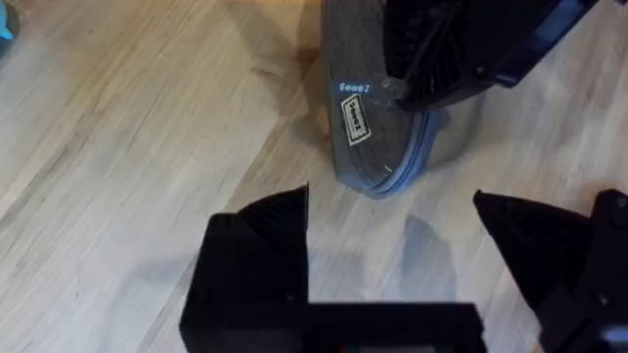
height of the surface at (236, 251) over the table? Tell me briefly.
Its height is 7 inches.

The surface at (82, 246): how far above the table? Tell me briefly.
Its height is 0 inches.

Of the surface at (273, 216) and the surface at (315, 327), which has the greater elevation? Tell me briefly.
It's the surface at (315, 327).

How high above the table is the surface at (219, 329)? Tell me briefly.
It's 8 inches up.

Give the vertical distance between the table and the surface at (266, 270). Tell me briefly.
It's 8 inches up.

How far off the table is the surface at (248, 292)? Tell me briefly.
Its height is 8 inches.

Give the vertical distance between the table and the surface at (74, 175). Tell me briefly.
Its height is 0 inches.

